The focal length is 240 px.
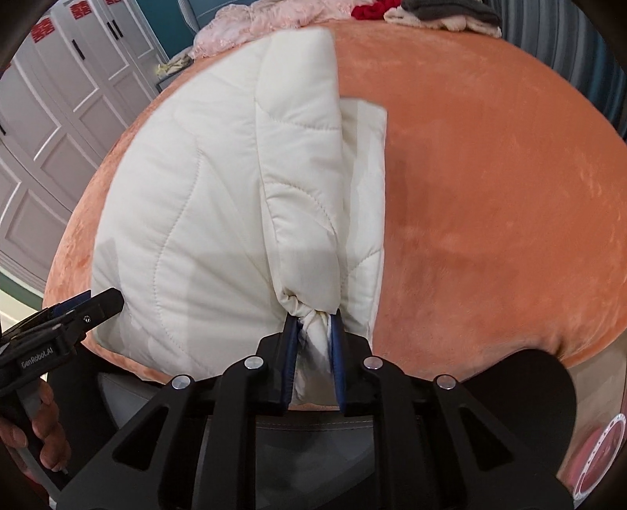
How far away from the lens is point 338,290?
0.11 metres

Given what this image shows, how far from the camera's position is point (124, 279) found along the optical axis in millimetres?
120

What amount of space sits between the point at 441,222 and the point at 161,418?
0.692 ft

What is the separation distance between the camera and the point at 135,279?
116mm

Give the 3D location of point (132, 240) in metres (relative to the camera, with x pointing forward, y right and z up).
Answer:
(0.118, -0.110, 0.009)

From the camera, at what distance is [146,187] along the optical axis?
0.388 ft

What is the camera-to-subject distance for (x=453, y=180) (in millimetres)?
195

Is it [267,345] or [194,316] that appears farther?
[194,316]

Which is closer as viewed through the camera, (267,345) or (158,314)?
(267,345)

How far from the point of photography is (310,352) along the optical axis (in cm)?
10.1

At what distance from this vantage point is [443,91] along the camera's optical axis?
0.909ft

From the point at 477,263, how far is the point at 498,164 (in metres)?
0.14

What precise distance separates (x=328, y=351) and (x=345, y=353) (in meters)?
0.02

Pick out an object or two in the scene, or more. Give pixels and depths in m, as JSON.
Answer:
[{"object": "orange cover", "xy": [489, 195], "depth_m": 0.178}, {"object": "garment", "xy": [204, 219], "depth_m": 0.111}]

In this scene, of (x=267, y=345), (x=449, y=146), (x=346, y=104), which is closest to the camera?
(x=267, y=345)

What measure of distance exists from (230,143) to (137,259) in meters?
0.09

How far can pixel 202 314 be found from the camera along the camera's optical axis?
0.361 feet

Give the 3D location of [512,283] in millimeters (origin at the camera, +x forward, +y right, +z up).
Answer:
(140, 155, -22)
